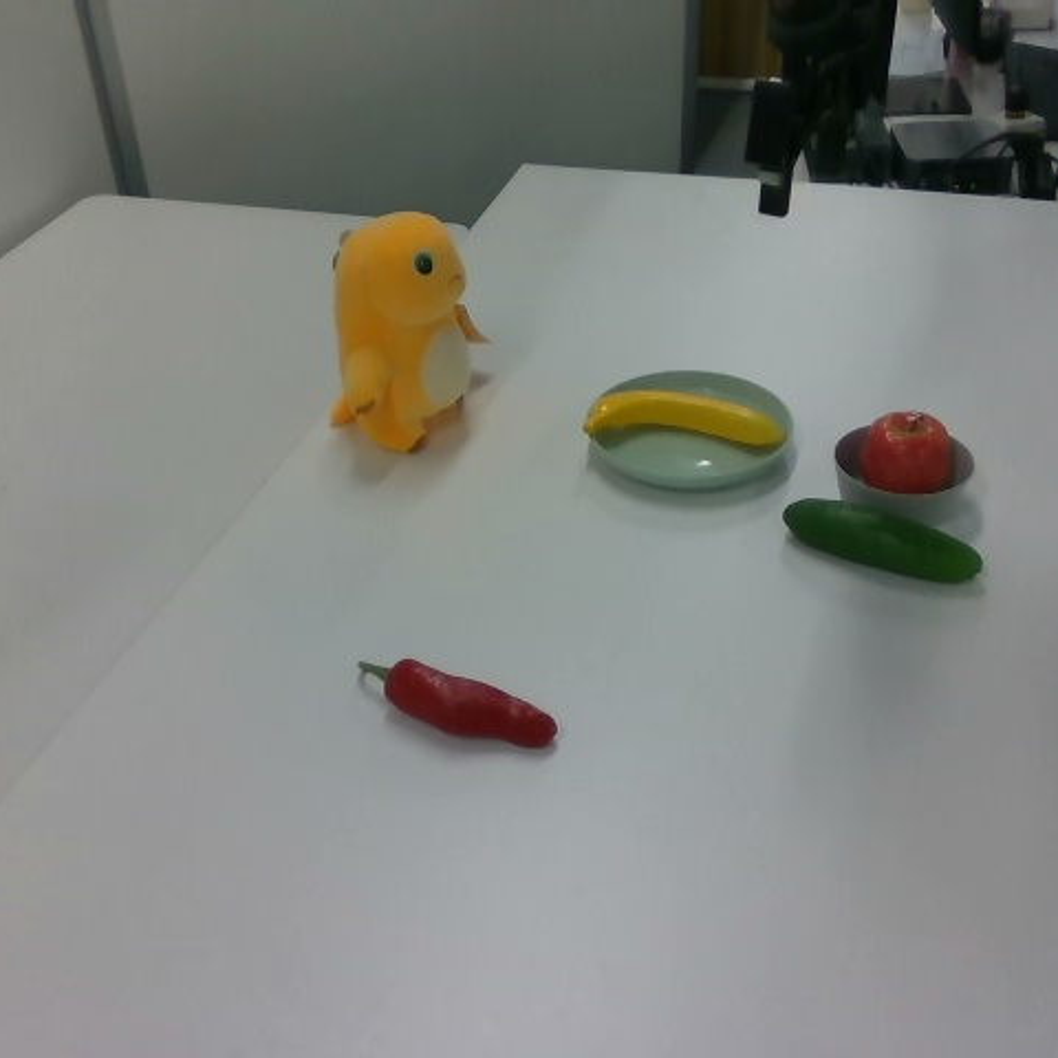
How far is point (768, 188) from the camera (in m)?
0.980
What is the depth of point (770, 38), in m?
0.951
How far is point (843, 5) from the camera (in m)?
0.911
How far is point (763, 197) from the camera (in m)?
0.986
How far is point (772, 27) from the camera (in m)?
0.945
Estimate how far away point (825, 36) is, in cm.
92.3
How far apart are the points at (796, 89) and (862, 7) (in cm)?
6.6
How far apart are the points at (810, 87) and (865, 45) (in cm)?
4.5
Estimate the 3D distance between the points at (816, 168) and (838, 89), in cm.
8.5
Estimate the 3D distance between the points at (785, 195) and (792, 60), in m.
0.094
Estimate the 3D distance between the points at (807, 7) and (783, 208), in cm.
13.9
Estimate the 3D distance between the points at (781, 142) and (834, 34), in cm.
7.8
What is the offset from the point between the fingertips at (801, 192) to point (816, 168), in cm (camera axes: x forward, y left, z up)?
2.9, -2.0, 2.6
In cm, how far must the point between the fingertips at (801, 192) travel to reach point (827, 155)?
4.6
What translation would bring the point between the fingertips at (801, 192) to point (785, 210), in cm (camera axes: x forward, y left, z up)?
-3.9, 2.2, -2.3
